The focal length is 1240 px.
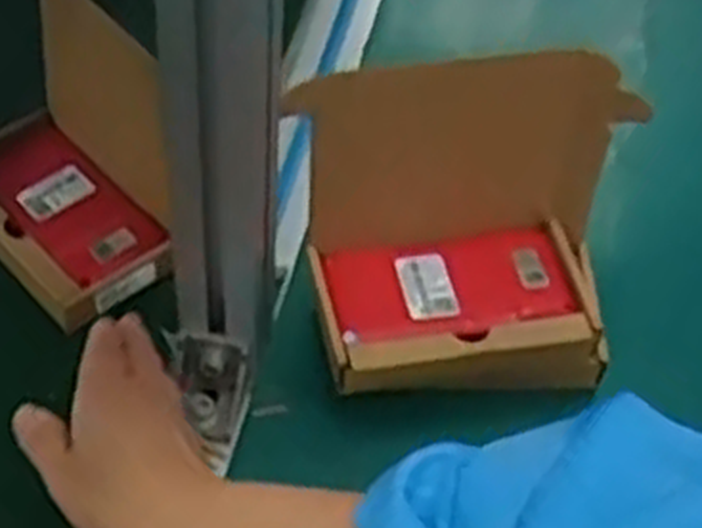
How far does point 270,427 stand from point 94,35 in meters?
0.227

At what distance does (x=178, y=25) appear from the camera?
47.3 centimetres

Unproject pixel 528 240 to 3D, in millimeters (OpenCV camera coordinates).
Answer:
(94, -12, 671)

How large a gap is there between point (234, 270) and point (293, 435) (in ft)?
0.382

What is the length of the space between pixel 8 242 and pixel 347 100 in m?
0.202

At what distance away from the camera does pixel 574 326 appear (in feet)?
2.048

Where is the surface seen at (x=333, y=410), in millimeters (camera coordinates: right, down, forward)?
(-9, 78, 661)

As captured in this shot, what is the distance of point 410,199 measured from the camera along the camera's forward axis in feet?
2.342

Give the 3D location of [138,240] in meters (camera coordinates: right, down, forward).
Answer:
(-0.118, -0.013, 0.687)

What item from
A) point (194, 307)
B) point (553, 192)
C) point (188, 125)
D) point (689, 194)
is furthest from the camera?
point (689, 194)

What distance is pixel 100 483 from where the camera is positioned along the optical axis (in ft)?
1.600

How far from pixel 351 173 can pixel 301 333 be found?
106 millimetres

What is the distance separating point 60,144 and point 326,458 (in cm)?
25.5

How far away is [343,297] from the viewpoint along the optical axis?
641mm

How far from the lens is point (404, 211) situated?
72.1 cm

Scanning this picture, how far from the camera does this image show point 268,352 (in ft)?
2.187

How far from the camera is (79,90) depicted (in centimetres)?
69.7

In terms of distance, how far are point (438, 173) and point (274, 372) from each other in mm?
144

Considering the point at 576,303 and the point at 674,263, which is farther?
the point at 674,263

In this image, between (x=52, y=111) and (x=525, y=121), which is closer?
(x=525, y=121)

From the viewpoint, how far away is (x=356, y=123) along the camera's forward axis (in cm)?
68.9

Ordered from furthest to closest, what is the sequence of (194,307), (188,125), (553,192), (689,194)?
(689,194)
(553,192)
(194,307)
(188,125)

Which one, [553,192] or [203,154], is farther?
[553,192]
